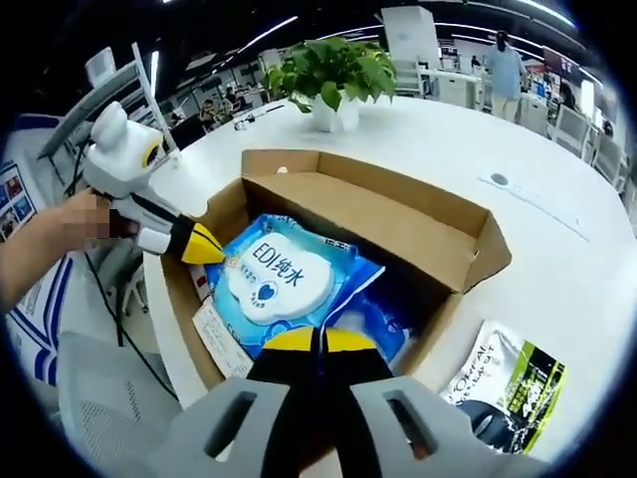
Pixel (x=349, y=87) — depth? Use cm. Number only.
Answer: 40.5
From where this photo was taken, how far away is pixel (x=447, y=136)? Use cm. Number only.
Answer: 42.7
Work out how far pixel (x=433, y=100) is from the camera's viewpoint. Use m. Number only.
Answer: 2.342
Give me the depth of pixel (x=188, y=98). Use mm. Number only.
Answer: 4206
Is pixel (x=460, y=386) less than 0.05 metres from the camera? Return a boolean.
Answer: false
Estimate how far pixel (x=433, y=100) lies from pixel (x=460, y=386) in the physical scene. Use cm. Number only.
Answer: 350.1
